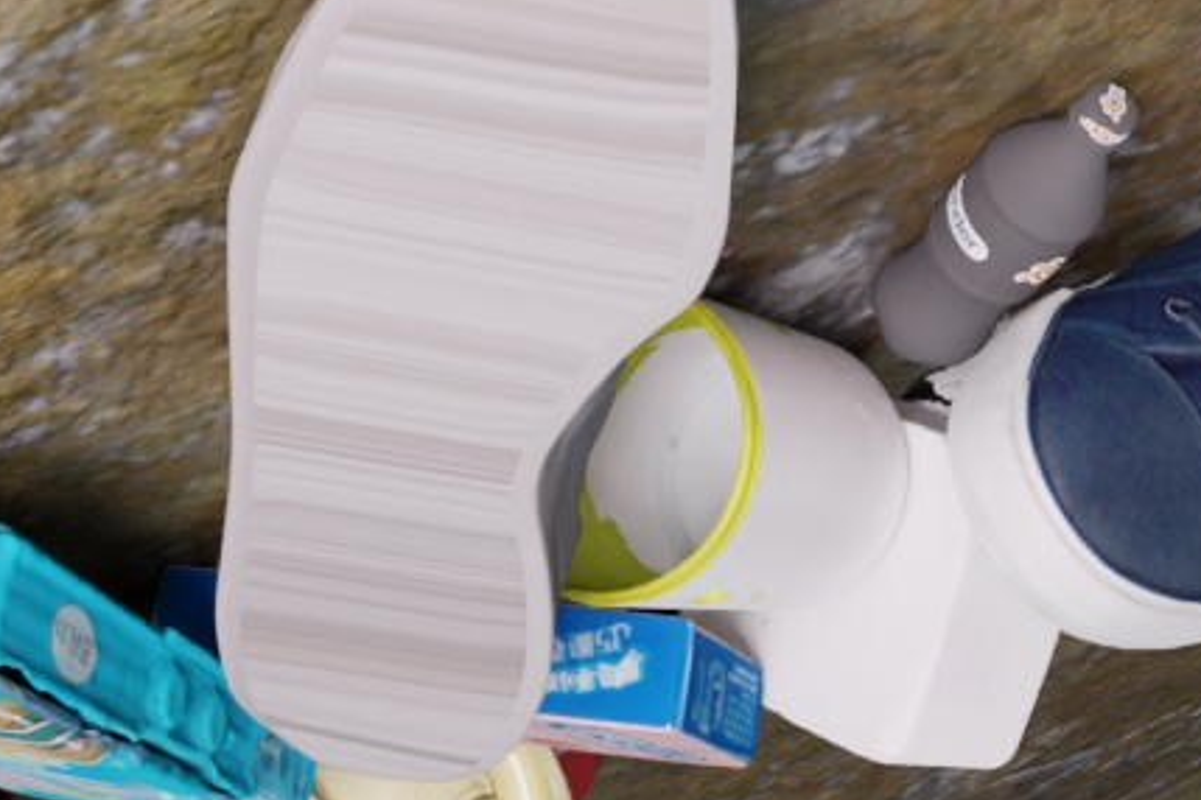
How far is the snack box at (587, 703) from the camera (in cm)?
72.1
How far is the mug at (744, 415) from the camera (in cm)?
68.1
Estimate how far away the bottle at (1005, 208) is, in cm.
68.8
